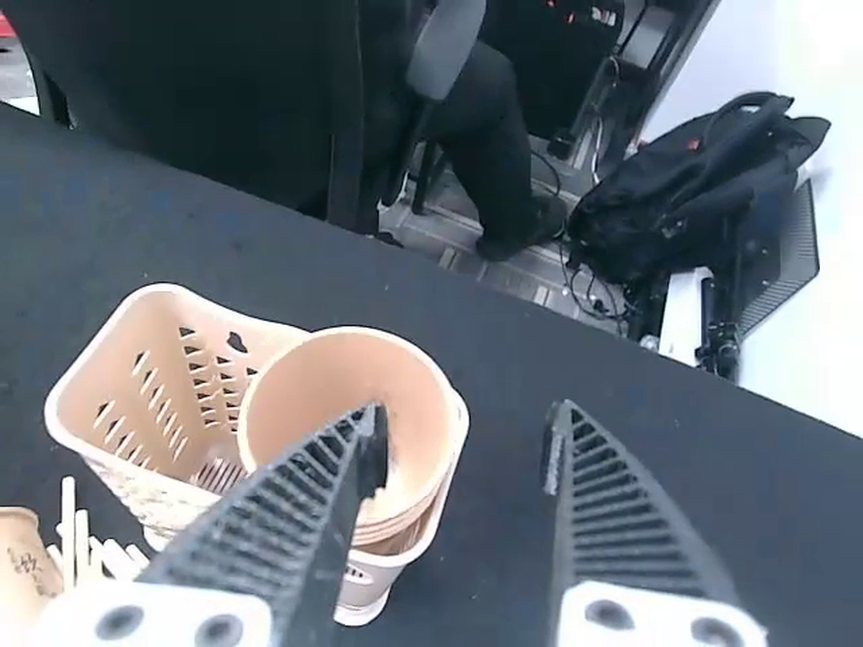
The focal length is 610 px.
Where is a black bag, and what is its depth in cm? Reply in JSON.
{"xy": [661, 214], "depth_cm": 123.1}
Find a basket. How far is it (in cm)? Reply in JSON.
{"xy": [144, 405], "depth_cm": 28.0}
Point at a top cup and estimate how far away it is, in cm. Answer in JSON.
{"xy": [343, 370], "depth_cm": 23.2}
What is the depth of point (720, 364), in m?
1.101
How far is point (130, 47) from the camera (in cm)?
52.2
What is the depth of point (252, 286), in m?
0.438
